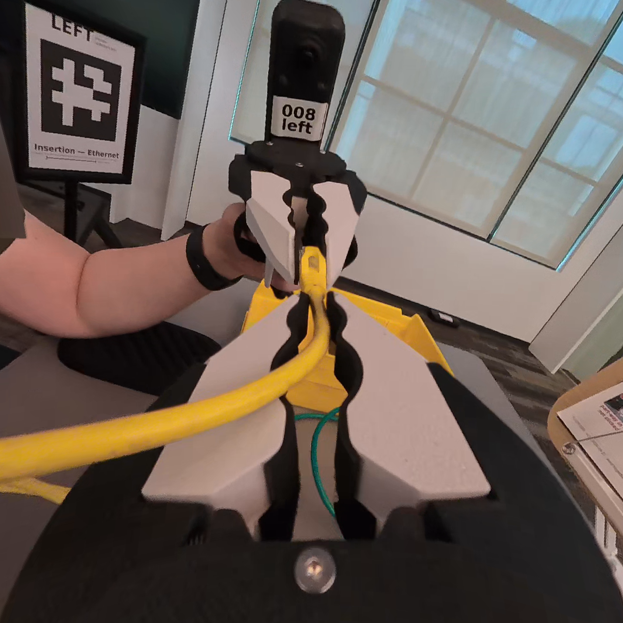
Of the two, the plug at (313,266) and point (476,206), which one is farther back?
Answer:
point (476,206)
What depth would a depth sensor at the camera report for point (88,606) (cm)? Digits only.
Answer:
4.9
dist the framed marker sign at (78,96) to the plug at (313,266) (cm)? Digits only.
Answer:
82.8
When you look at this picture and think about how far things are from the camera, which would you say is nearer, point (603,525) or the framed marker sign at (78,96)?
Answer:
point (603,525)
What's the depth to point (555,98) (cm)? Digits only.
Answer:
256.1
